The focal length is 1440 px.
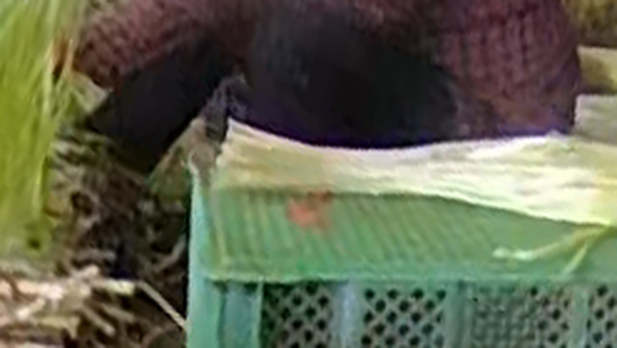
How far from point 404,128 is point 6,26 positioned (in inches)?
33.48

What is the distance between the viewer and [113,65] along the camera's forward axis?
2403mm

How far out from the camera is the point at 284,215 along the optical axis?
1.44 metres

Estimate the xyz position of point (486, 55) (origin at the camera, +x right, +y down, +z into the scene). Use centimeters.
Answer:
(25.1, -16.7, 201.9)

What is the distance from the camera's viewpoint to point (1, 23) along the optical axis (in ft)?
4.99

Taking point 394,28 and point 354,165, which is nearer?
point 354,165

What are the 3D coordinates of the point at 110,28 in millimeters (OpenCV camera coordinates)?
(-319, -236, 2360)

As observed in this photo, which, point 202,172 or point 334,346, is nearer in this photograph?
point 334,346

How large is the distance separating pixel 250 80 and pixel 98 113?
1.282 ft

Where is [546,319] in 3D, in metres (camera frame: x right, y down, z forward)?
(0.211, 0.129, 1.271)

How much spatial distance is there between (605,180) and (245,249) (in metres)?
0.38

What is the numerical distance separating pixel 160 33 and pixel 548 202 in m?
0.94

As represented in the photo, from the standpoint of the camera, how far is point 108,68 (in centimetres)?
241.8

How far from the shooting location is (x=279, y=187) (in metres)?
1.47

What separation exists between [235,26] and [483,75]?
0.38 meters

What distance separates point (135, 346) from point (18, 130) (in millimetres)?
349

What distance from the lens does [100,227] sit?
2.01m

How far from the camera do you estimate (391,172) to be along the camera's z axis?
1.53 meters

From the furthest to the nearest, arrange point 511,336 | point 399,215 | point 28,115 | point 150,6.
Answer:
point 150,6, point 28,115, point 399,215, point 511,336

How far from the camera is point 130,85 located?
240.0cm

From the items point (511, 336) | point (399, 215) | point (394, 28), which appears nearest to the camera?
point (511, 336)

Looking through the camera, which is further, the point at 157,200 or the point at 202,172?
the point at 157,200

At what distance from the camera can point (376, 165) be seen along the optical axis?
155.6cm
